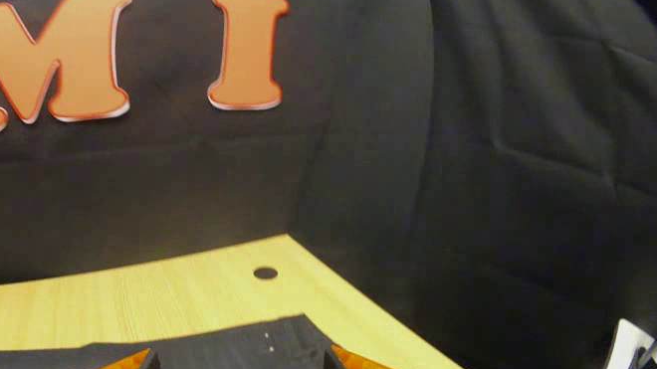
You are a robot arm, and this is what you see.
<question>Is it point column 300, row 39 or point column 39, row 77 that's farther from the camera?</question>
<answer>point column 300, row 39</answer>
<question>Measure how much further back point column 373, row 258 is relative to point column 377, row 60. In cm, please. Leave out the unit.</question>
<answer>24.7</answer>
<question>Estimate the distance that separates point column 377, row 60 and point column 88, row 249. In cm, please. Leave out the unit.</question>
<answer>82.6</answer>
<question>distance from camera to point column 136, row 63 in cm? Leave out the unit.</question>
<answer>43.7</answer>
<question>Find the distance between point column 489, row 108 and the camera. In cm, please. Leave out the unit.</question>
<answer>76.5</answer>
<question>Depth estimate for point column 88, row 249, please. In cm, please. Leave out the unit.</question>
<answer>49.7</answer>
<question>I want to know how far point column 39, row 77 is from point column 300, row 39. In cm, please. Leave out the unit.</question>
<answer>50.6</answer>
